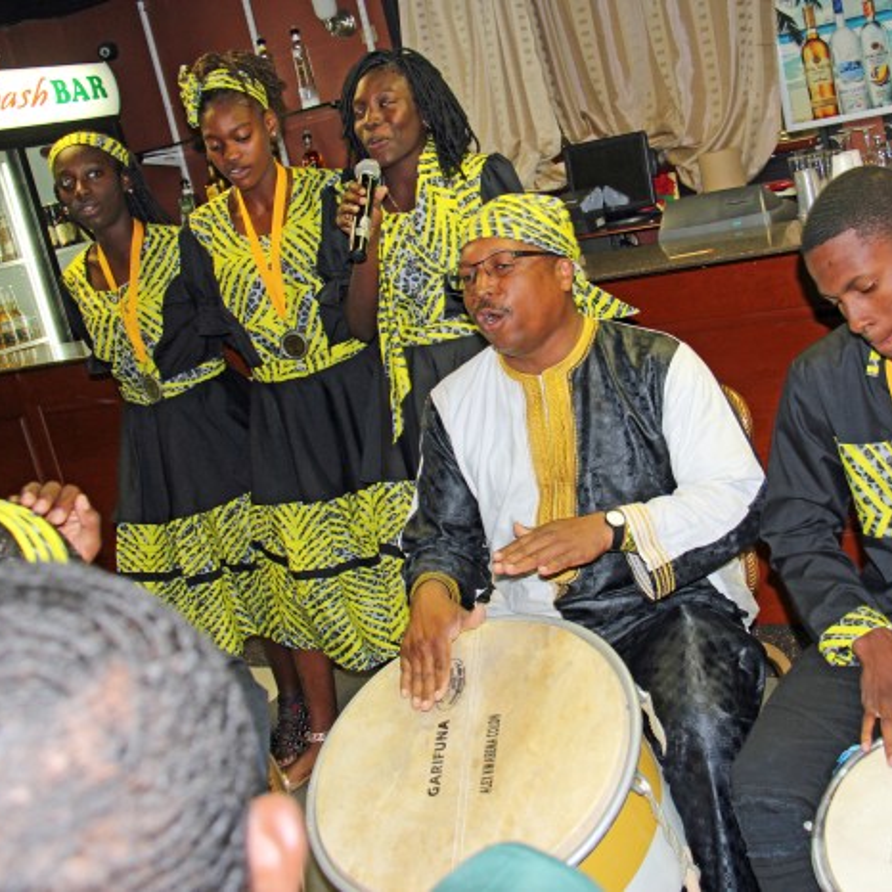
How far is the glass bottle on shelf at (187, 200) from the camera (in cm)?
703.5
